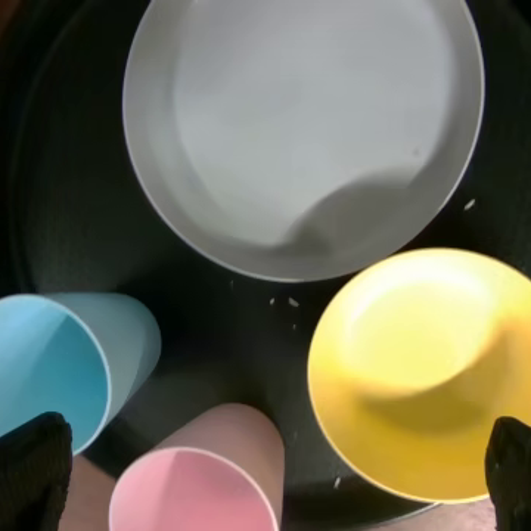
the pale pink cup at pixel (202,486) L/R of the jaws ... left
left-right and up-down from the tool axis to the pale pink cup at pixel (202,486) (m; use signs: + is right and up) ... (-0.043, -0.158)
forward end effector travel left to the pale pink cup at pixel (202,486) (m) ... 0.124
